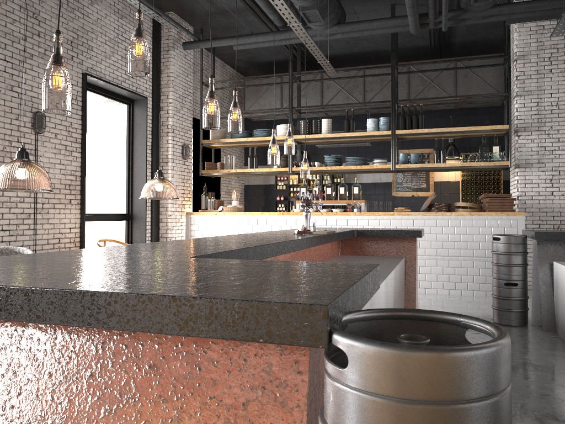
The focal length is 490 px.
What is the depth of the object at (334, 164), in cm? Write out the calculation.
Opposite edges: (324, 164), (342, 163)
Actual size ≈ 34.2 cm
Size in pixels = √((342 − 324)² + (164 − 163)²) = 18 px
Distance from the camera = focal length × actual size / size in pixels = 490 × 34.2 / 18 = 931.0 cm
